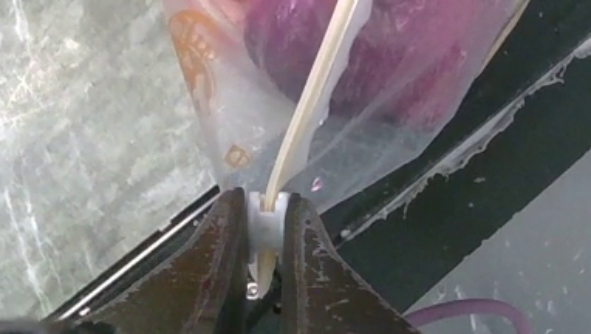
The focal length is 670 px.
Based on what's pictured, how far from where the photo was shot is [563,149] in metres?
0.40

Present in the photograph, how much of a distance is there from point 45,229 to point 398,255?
0.19 m

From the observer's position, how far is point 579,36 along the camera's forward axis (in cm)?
39.2

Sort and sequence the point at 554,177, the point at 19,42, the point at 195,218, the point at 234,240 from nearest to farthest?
the point at 234,240, the point at 19,42, the point at 195,218, the point at 554,177

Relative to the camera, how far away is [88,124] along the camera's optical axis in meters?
0.34

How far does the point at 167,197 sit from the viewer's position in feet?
1.18

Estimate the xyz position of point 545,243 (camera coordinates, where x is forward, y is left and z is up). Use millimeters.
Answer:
(404, -151, -46)

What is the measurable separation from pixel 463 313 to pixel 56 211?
0.24 m

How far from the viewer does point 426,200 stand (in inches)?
15.11

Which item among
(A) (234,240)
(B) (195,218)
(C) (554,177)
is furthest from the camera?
(C) (554,177)

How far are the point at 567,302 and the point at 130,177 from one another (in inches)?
10.70

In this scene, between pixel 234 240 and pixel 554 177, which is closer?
pixel 234 240

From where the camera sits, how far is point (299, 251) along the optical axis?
107 millimetres

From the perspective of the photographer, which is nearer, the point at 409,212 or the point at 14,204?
the point at 14,204

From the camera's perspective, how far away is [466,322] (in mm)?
400

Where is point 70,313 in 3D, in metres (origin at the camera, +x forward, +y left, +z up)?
(0.355, 0.118, -0.076)

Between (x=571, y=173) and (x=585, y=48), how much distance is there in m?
0.07

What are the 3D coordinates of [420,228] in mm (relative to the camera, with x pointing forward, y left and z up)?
(385, -71, -35)

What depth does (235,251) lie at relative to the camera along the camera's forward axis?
0.354ft

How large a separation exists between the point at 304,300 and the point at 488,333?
34.6 centimetres

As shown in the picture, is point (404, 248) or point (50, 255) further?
point (404, 248)

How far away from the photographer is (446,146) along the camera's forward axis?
383 millimetres

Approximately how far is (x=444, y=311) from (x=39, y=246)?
0.23m
